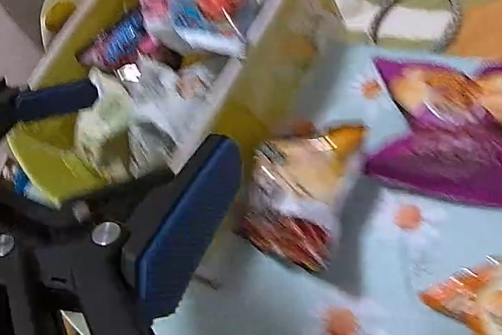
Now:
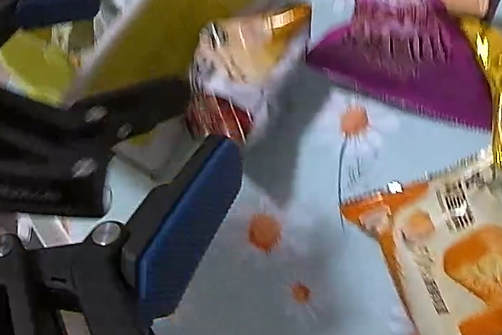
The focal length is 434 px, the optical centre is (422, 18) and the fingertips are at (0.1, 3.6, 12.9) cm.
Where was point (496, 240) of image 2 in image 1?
out of view
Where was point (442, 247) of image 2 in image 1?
out of view
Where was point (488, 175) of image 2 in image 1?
out of view
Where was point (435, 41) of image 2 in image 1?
[488, 149]
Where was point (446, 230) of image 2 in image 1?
out of view
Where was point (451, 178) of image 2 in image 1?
out of view
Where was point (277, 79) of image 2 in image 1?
[341, 192]
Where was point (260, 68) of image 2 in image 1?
[326, 185]
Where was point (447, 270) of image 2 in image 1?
out of view
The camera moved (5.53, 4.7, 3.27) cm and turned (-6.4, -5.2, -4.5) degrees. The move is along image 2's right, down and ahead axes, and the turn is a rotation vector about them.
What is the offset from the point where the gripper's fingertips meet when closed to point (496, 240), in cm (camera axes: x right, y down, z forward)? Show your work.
In image 1: out of view, so can't triangulate
Depth by eye: about 18.1 cm
Right of the camera: about 3.4 cm
Down from the camera: about 10.4 cm
From the fingertips = (right, down, depth) - fingertips = (3.4, 10.4, 18.1) - (0.1, 3.6, 12.9) = (3.3, 6.8, 5.2) cm
If I closed now, would that point be between the fingertips? no
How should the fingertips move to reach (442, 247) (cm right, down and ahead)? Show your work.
In image 1: out of view, so can't triangulate
Depth by eye: about 18.4 cm
Right of the camera: about 0.9 cm
Down from the camera: about 10.8 cm
From the fingertips = (right, down, depth) - fingertips = (0.9, 10.8, 18.4) - (0.1, 3.6, 12.9) = (0.8, 7.2, 5.5) cm
If I closed now, would that point be between the fingertips? no
